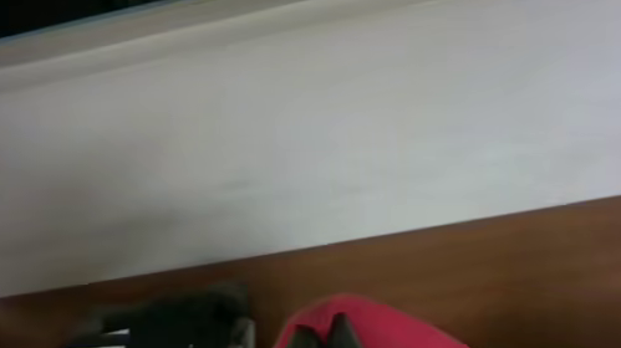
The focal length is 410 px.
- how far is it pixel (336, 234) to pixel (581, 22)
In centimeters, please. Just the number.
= 40.0
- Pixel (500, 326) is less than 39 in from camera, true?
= yes
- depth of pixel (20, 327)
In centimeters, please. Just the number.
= 65.1
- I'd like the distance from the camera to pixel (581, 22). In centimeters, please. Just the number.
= 37.5
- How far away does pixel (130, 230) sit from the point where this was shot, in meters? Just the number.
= 0.580
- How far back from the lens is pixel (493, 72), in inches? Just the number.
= 16.2
